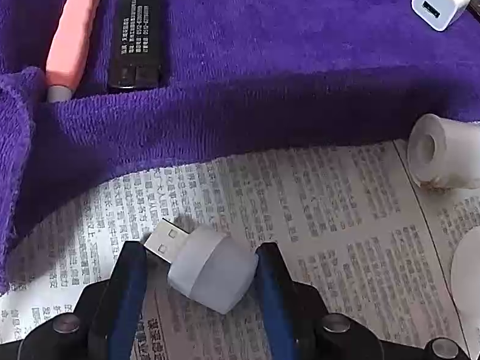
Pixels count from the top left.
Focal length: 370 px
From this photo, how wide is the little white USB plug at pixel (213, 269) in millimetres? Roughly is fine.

22 mm.

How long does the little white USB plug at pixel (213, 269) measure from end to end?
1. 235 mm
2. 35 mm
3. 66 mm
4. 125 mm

2. 35 mm

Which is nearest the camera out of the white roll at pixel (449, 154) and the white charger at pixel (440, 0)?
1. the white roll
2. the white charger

1. the white roll

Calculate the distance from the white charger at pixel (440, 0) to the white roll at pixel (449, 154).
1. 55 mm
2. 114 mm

2. 114 mm

